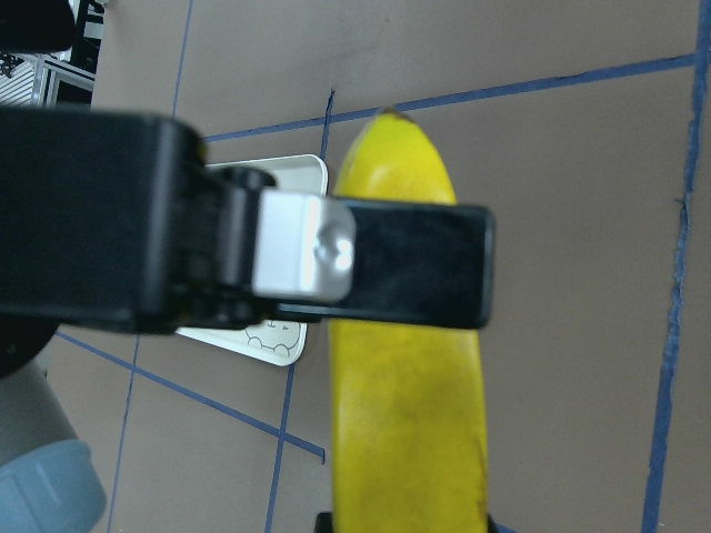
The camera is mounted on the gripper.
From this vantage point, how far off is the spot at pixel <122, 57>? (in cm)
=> About 110.1cm.
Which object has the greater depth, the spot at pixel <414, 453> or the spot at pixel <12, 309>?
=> The spot at pixel <414, 453>.
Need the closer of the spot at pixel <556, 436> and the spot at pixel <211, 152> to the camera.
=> The spot at pixel <556, 436>.
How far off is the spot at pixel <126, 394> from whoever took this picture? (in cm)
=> About 90.0cm.
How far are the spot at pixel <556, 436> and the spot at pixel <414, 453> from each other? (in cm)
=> About 33.6cm.
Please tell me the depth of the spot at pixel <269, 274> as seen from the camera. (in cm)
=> About 10.4cm.
